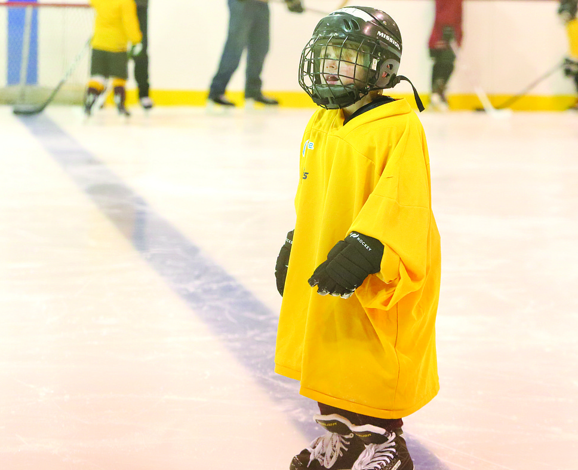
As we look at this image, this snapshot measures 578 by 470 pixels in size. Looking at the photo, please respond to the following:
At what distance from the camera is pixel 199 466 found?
2.74m

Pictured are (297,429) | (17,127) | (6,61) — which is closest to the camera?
(297,429)

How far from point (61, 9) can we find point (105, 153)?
6153mm

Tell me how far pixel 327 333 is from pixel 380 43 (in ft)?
1.32

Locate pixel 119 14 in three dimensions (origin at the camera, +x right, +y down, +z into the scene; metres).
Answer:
(-1.27, -1.66, 13.84)

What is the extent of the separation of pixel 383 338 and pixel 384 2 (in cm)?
1538

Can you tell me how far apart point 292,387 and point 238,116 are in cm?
1212

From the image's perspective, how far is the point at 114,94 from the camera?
574 inches

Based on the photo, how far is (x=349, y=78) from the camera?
2427mm

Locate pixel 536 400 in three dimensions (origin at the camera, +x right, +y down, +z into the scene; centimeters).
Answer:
(45, 30, 333)

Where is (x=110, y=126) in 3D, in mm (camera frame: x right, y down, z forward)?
(-1258, -762, 12968)

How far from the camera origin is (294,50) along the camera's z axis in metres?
17.5

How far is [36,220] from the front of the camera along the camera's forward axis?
6363 millimetres

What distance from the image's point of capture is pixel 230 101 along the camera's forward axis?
667 inches

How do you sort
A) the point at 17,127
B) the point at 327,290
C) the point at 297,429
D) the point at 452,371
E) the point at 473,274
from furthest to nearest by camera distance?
1. the point at 17,127
2. the point at 473,274
3. the point at 452,371
4. the point at 297,429
5. the point at 327,290

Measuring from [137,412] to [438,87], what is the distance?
14.4 meters

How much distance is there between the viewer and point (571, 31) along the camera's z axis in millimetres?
17236

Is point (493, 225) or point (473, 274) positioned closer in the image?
point (473, 274)

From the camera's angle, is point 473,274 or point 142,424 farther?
point 473,274

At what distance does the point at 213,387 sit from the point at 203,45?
1398 cm

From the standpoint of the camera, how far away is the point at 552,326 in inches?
167

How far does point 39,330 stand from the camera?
4.01 m

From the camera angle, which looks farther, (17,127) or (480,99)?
(480,99)
